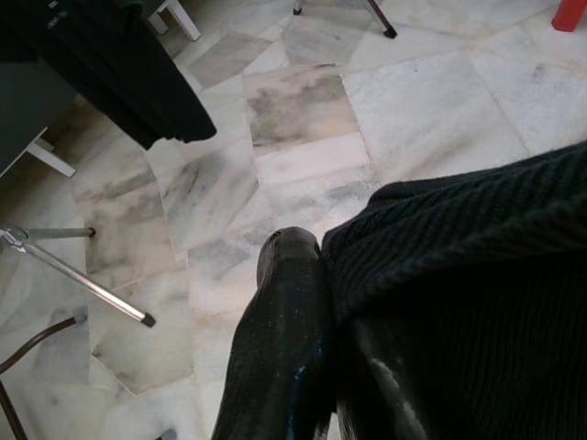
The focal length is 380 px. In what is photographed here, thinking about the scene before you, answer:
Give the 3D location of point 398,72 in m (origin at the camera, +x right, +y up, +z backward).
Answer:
(0.265, 0.378, -0.935)

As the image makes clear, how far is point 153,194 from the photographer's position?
1.078 meters

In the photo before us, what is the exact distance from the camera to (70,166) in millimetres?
1247

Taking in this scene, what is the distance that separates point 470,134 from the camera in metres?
0.802

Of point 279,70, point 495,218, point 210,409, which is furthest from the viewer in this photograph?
point 279,70

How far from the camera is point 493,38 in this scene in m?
0.872

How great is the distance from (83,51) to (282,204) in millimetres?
499

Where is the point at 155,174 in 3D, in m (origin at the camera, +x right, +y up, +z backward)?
(-0.420, 0.140, -1.113)

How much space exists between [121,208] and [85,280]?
320 millimetres

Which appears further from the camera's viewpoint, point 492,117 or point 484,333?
point 492,117

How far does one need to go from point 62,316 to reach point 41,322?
0.254 feet

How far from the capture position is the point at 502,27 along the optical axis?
0.875 m

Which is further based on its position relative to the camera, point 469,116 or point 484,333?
point 469,116

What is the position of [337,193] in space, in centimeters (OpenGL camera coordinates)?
(10.1, 6.3, -85.7)

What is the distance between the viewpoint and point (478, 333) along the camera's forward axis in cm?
7.7

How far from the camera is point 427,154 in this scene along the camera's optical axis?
2.685 feet

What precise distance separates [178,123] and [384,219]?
0.843 metres

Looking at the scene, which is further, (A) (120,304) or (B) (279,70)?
(B) (279,70)

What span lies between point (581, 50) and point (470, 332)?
996 mm

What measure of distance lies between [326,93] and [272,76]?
0.210 meters

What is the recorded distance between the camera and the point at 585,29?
802 millimetres

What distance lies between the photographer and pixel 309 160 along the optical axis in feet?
3.032

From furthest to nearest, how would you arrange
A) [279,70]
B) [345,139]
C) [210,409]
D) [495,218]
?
[279,70] → [345,139] → [210,409] → [495,218]
